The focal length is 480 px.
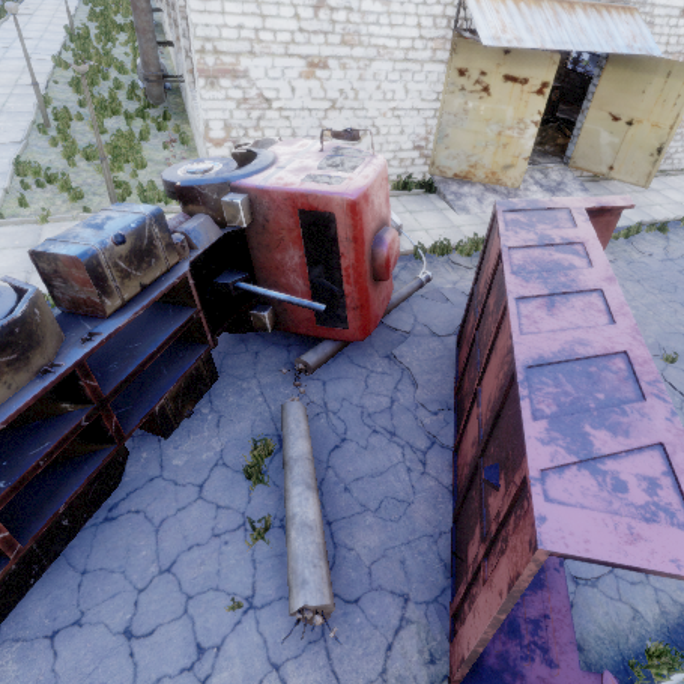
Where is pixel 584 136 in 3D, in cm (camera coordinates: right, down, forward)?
(825, -702, 1510)

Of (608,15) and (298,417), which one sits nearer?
(298,417)

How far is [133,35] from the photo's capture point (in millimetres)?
24972

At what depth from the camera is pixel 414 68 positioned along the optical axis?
12124 millimetres

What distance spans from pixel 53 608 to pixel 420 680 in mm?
4098

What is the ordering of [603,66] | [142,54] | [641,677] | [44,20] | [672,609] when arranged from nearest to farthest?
[641,677] → [672,609] → [603,66] → [142,54] → [44,20]

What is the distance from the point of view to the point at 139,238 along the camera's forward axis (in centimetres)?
627

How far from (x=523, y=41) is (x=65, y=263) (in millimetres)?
11356

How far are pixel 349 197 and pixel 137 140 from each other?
1102 cm

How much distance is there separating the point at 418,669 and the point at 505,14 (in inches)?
531

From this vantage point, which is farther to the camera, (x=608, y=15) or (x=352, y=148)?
(x=608, y=15)

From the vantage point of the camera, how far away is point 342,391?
838 centimetres

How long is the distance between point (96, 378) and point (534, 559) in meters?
5.34

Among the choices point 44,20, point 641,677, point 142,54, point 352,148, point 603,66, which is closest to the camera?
point 641,677

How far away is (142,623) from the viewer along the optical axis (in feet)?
19.1

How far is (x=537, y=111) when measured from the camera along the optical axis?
12.6 meters

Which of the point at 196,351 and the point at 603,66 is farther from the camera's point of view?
the point at 603,66

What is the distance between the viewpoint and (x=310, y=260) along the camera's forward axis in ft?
32.7

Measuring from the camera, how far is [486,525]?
495 cm

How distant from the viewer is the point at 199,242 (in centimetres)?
736

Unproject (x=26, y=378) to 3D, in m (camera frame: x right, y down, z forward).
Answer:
(-3.21, 0.34, 5.33)

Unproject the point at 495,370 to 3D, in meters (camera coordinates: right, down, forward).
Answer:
(1.84, 0.32, 5.61)

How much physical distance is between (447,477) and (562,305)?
3232mm
